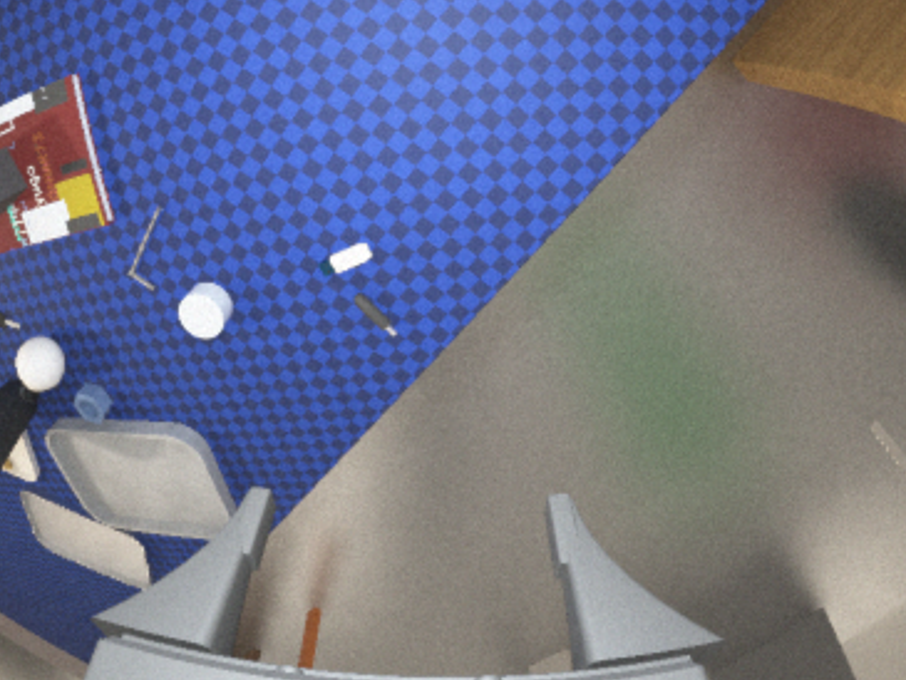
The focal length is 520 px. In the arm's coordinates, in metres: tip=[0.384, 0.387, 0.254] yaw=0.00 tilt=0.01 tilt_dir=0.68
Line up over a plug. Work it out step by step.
Plug: pixel (346, 259)
Spot straight below the gripper: (431, 187)
Offset right in the picture ≈ -0.068 m
Offset up in the picture ≈ -0.056 m
Picture right, in the arm's axes = (cos(yaw), sin(yaw)) = (cos(0.00), sin(0.00)) = (1.000, 0.000)
Picture up, in the arm's axes = (-sin(yaw), cos(yaw)) = (0.000, 1.000)
Move = offset right × picture right + offset up × picture up = -0.068 × (1.000, 0.000) + (-0.056) × (0.000, 1.000) = (-0.068, -0.056) m
New position = tip + move = (0.384, 0.387) + (-0.068, -0.056) = (0.316, 0.331) m
Length of the move = √((-0.068)² + (-0.056)²) = 0.088 m
Lined up to begin with (within 0.02 m)? 0.088 ≥ 0.02, so no
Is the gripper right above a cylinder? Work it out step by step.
Cylinder: pixel (204, 311)
Spot straight below the gripper: (431, 187)
Offset right in the picture ≈ -0.193 m
Offset up in the picture ≈ -0.093 m
Picture right, in the arm's axes = (cos(yaw), sin(yaw)) = (cos(0.00), sin(0.00)) = (1.000, 0.000)
Picture up, in the arm's axes = (-sin(yaw), cos(yaw)) = (0.000, 1.000)
Move = offset right × picture right + offset up × picture up = -0.193 × (1.000, 0.000) + (-0.093) × (0.000, 1.000) = (-0.193, -0.093) m
New position = tip + move = (0.384, 0.387) + (-0.193, -0.093) = (0.191, 0.294) m
Length of the move = √((-0.193)² + (-0.093)²) = 0.214 m
Lined up (within 0.02 m)? 0.214 ≥ 0.02, so no
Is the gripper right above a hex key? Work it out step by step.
Hex key: pixel (142, 249)
Spot straight below the gripper: (431, 187)
Offset right in the picture ≈ -0.255 m
Offset up in the picture ≈ -0.042 m
Picture right, in the arm's axes = (cos(yaw), sin(yaw)) = (cos(0.00), sin(0.00)) = (1.000, 0.000)
Picture up, in the arm's axes = (-sin(yaw), cos(yaw)) = (0.000, 1.000)
Move = offset right × picture right + offset up × picture up = -0.255 × (1.000, 0.000) + (-0.042) × (0.000, 1.000) = (-0.255, -0.042) m
New position = tip + move = (0.384, 0.387) + (-0.255, -0.042) = (0.129, 0.345) m
Length of the move = √((-0.255)² + (-0.042)²) = 0.258 m
Lined up (within 0.02 m)? 0.258 ≥ 0.02, so no
